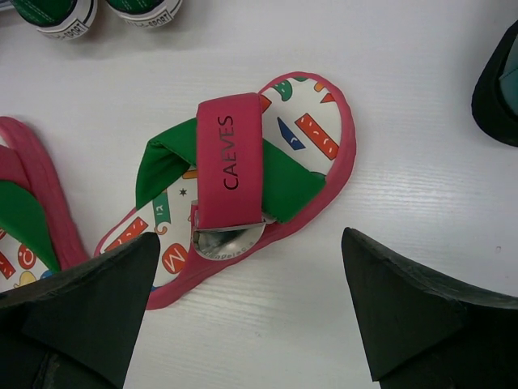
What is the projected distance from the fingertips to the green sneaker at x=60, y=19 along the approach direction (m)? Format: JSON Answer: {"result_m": 0.212}
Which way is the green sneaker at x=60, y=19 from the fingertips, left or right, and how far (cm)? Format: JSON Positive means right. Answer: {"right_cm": -16.6}
